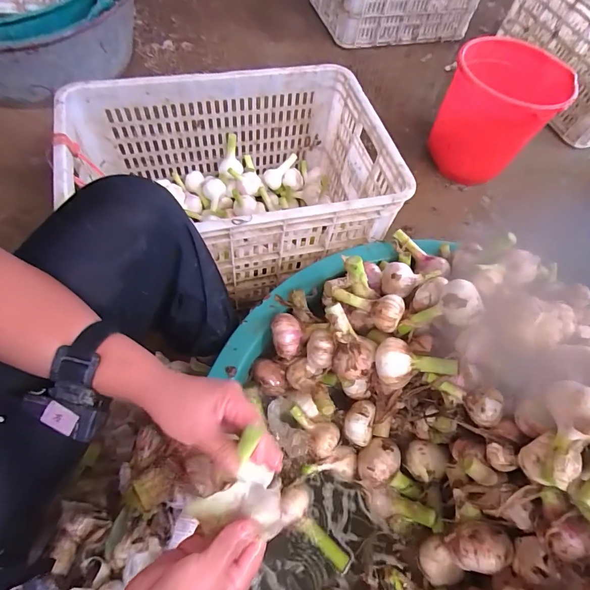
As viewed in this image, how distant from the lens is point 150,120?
72.0 cm

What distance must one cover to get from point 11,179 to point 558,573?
4.023 ft

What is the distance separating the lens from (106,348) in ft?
1.110

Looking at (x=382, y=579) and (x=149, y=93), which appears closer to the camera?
(x=382, y=579)

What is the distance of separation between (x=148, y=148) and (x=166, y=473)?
64.1cm

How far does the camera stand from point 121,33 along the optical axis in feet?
3.345

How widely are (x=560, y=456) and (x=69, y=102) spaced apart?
0.839 m

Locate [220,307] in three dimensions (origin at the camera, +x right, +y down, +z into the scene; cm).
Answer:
(-10.3, 1.8, 50.8)

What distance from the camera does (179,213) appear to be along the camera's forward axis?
0.415 metres

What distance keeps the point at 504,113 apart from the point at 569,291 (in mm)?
499

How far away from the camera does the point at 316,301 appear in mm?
587

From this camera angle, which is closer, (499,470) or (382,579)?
(499,470)

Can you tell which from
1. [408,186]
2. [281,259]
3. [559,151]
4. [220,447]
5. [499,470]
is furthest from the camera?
[559,151]

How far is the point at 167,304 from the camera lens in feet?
1.406

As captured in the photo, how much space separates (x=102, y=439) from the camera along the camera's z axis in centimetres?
58.0

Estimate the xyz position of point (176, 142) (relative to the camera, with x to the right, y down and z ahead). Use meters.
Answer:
(-0.248, -0.319, 0.774)

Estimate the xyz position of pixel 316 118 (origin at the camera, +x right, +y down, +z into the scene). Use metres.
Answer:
(0.049, -0.391, 0.818)

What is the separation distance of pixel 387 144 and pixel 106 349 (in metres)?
0.539

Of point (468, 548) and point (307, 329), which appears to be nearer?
point (468, 548)

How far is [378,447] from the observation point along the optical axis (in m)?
0.476

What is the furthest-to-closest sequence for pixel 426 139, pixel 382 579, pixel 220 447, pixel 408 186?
1. pixel 426 139
2. pixel 408 186
3. pixel 382 579
4. pixel 220 447

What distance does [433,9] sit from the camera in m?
1.284

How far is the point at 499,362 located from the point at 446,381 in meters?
0.059
